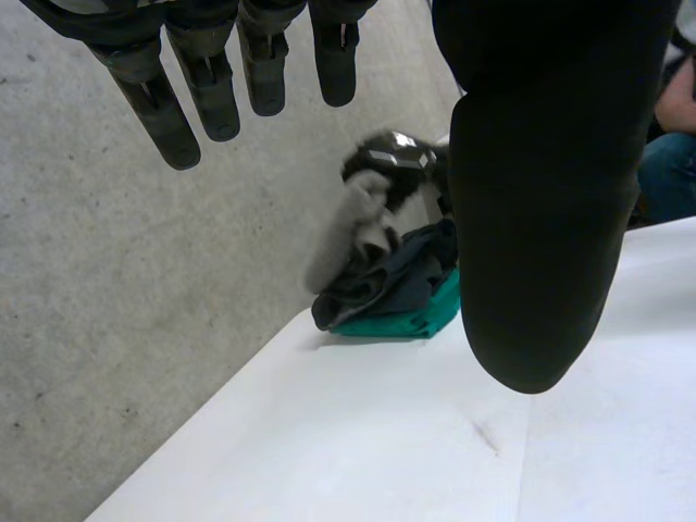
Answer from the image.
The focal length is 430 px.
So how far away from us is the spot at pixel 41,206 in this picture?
It's about 59.4 centimetres away.
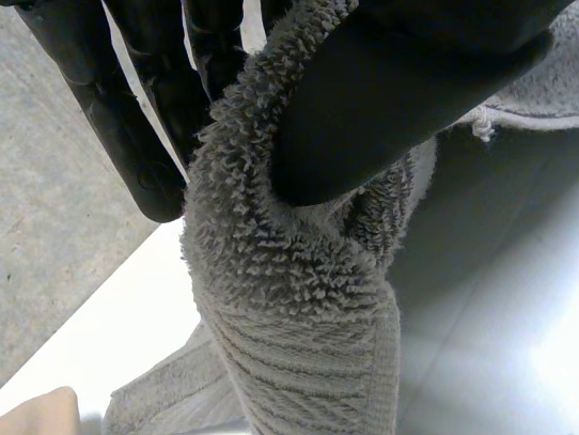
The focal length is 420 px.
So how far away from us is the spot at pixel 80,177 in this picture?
It's about 59.9 centimetres away.
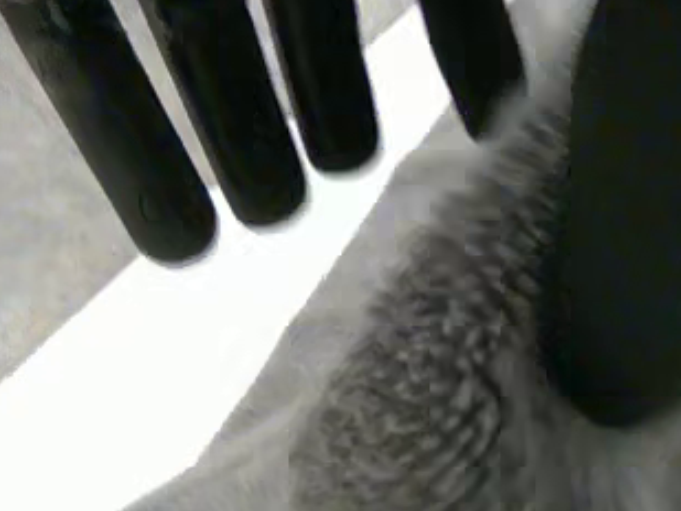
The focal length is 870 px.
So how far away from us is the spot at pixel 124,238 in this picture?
It's about 67.0 centimetres away.
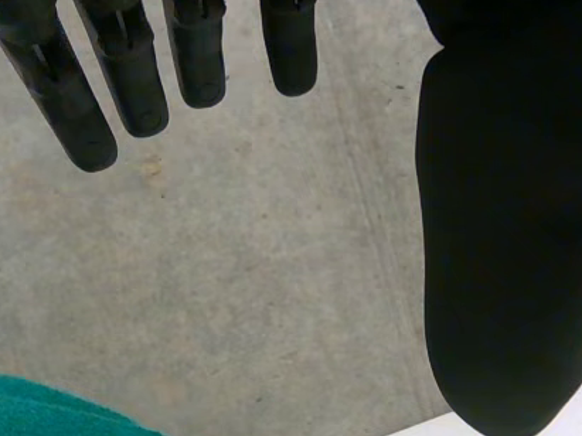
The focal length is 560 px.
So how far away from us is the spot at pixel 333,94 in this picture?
It's about 70.7 centimetres away.
